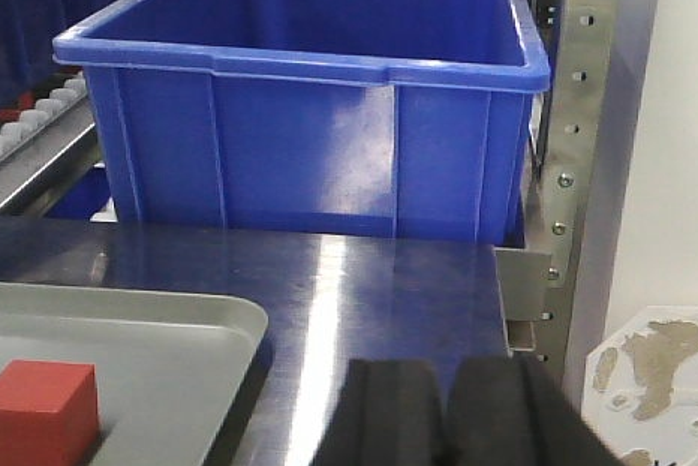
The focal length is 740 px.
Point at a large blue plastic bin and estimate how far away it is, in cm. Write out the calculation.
Position in the image: (342, 89)
Endpoints: (85, 74), (531, 101)
Apparent span = √((531 − 85)² + (101 − 74)²) = 447 px
True span ≈ 31.5 cm
Depth = focal length × true span / apparent span = 740 × 31.5 / 447 = 52.1 cm
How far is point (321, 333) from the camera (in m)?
0.445
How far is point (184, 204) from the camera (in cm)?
58.6
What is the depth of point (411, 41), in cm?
90.5
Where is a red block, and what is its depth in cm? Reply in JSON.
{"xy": [35, 426], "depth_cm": 29.8}
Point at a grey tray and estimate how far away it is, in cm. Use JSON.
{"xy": [171, 355], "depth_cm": 40.3}
